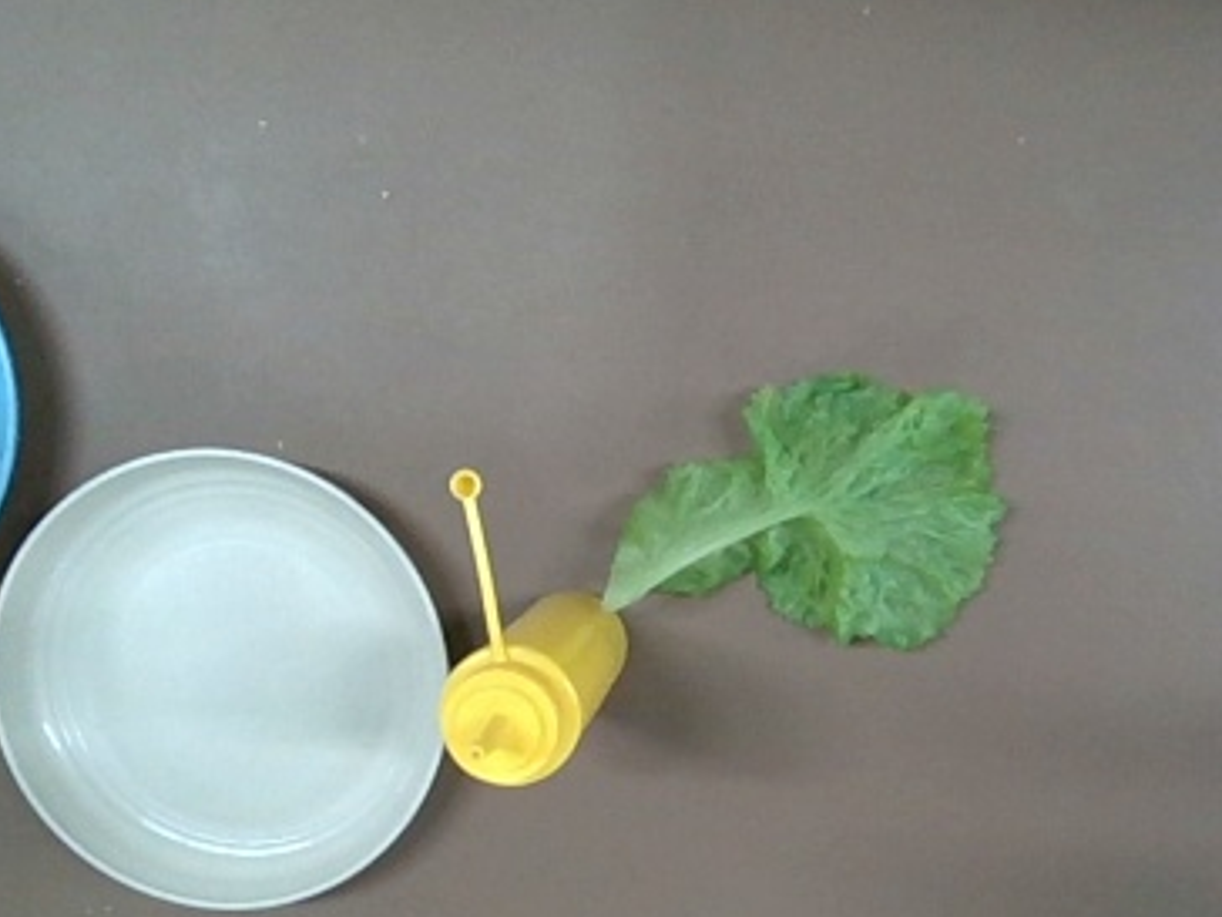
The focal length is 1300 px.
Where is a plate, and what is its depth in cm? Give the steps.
Pixel: (213, 656)
Edge pixels: (216, 451), (216, 908)
Apparent size = 908 - 451 = 457 px
Physical size ≈ 19.8 cm
Distance = focal length * physical size / apparent size = 1300 * 19.8 / 457 = 56.3 cm
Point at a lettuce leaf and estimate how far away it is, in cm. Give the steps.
Pixel: (861, 508)
Edge pixels: (661, 482), (994, 526)
Apparent size = sqrt((994 - 661)^2 + (526 - 482)^2) = 336 px
Physical size ≈ 14.1 cm
Distance = focal length * physical size / apparent size = 1300 * 14.1 / 336 = 54.6 cm
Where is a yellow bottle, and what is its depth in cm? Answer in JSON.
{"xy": [525, 693], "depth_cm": 42.0}
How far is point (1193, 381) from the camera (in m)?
0.550
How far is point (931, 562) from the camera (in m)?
0.549
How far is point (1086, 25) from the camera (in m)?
0.532
